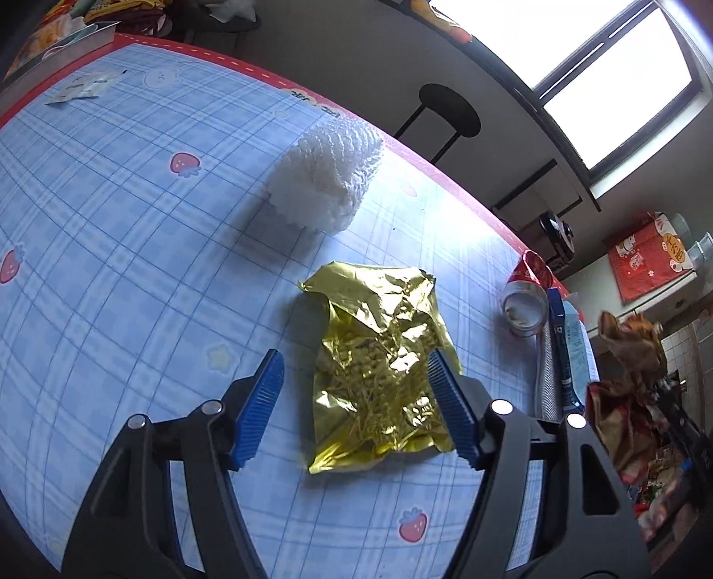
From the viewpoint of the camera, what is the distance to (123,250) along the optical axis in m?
0.116

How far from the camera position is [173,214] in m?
0.142

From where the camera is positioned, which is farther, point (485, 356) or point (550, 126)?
point (550, 126)

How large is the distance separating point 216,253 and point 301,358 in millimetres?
80

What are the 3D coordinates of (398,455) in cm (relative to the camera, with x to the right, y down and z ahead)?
(2.6, 10.8, 14.9)

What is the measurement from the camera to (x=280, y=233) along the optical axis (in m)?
0.178

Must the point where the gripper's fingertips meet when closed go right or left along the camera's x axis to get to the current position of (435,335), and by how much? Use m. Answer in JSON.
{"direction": "right", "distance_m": 0.050}

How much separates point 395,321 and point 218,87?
0.302m

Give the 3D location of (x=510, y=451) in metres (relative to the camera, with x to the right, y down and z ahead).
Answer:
(0.038, 0.042, 0.052)

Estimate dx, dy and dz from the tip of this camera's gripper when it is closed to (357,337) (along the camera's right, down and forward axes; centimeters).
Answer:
(0.0, -0.7, 1.6)

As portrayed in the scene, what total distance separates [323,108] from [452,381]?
0.330 metres

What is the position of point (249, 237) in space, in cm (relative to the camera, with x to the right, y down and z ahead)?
(-6.9, -3.1, 16.5)

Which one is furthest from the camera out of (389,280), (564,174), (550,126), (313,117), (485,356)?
(564,174)

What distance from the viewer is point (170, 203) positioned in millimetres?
143

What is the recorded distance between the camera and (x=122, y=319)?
103 millimetres

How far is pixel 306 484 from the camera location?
0.116 meters

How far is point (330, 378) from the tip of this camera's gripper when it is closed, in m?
0.021

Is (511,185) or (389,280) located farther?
(511,185)

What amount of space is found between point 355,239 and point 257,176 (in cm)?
9.2

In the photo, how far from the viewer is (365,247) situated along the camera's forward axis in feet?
0.697

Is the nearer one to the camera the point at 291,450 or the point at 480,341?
the point at 291,450

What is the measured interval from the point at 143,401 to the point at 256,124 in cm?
24.2

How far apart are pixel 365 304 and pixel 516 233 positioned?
1309 mm

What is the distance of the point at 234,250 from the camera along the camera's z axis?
0.510 feet

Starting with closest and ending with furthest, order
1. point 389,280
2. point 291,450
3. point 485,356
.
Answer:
point 291,450 < point 389,280 < point 485,356

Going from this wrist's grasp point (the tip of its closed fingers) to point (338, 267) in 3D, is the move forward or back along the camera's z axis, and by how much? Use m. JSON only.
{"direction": "forward", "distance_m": 0.031}

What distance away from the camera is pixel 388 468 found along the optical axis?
5.59 inches
